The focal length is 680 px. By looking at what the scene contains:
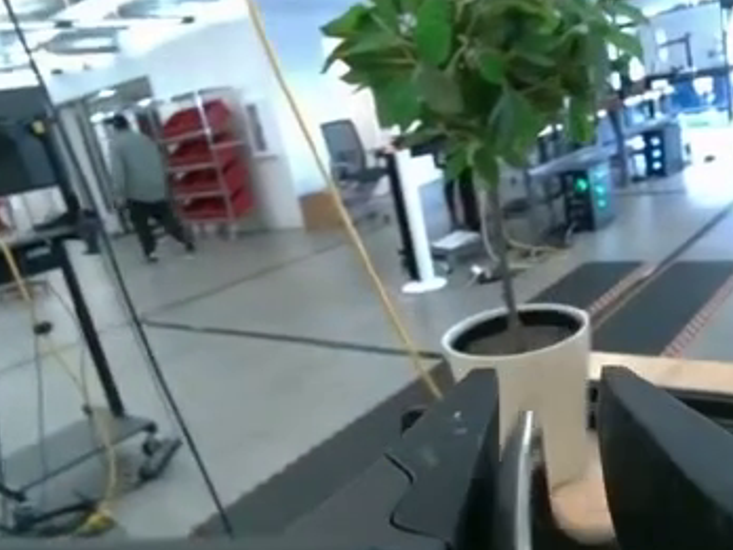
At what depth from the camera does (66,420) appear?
11.688 feet

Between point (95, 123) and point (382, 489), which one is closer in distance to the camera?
point (382, 489)

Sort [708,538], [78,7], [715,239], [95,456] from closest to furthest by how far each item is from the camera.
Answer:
1. [708,538]
2. [95,456]
3. [715,239]
4. [78,7]

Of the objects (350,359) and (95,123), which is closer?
(350,359)

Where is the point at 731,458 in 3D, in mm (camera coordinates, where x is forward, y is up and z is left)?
(67, -20, -39)

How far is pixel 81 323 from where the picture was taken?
3.39 m

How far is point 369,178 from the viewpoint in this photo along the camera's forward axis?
672.4 cm

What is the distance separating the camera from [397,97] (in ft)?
1.71

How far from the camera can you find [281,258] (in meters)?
6.59

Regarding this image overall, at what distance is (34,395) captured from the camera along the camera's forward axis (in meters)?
3.79

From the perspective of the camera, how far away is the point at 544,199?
565.4 centimetres

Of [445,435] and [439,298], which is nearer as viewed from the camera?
[445,435]

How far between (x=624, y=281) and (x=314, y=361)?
197.5 centimetres

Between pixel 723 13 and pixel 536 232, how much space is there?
2.55 meters

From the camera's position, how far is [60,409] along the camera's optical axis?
3.68 m

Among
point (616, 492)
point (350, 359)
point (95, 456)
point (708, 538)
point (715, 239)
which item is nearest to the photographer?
point (708, 538)

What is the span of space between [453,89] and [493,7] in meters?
0.07

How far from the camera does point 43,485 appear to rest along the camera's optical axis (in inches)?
118.77

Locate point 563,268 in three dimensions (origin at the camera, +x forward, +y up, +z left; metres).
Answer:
(4.675, 0.047, -1.395)

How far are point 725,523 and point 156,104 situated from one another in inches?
274.29

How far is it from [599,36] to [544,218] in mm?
5288

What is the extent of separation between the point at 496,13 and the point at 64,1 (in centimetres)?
646.5

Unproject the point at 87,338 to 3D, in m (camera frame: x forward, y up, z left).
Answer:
(3.417, -0.296, 1.265)
